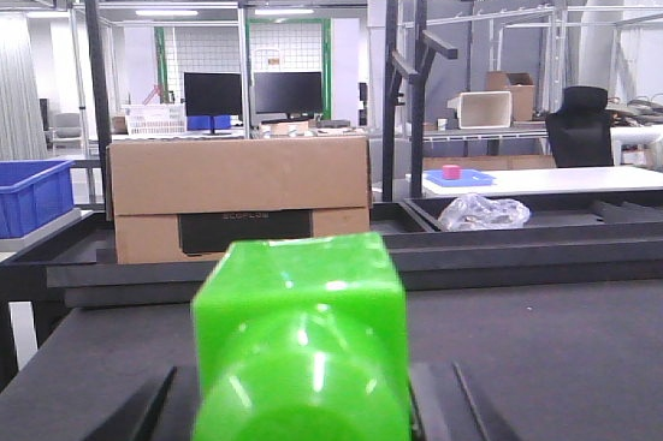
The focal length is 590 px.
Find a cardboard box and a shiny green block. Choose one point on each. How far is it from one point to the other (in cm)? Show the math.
Cardboard box: at (241, 195), depth ≈ 104.3 cm
Shiny green block: at (300, 333), depth ≈ 8.4 cm
Offset in the image plane ≈ 14.0 cm
Depth offset = 104.3 − 8.4 = 95.9 cm
Total distance = √(offset in the image plane² + depth offset²) = √(14.0² + 95.9²) = 96.9 cm
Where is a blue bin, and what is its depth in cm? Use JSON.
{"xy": [6, 195], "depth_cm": 151.3}
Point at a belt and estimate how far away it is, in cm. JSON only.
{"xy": [605, 369], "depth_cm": 78.5}
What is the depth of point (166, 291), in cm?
104.5
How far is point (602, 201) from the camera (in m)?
2.087
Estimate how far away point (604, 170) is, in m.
2.645
